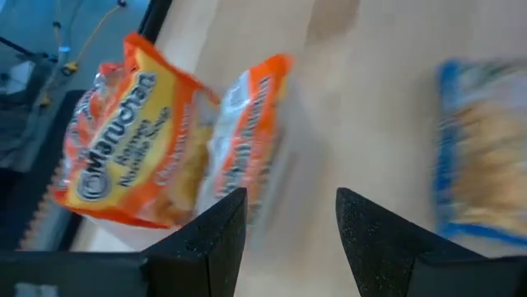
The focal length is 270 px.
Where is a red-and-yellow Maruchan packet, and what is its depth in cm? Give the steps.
Location: (140, 132)
Edges: (115, 220), (162, 58)
Span in the image = sqrt((162 - 115)^2 + (220 - 58)^2) = 169 px
Physical span: about 12.8 cm
Depth = focal length * physical span / span in the image = 270 * 12.8 / 169 = 20.4 cm
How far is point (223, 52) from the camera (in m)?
0.325
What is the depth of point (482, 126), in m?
0.162
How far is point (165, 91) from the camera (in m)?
0.204
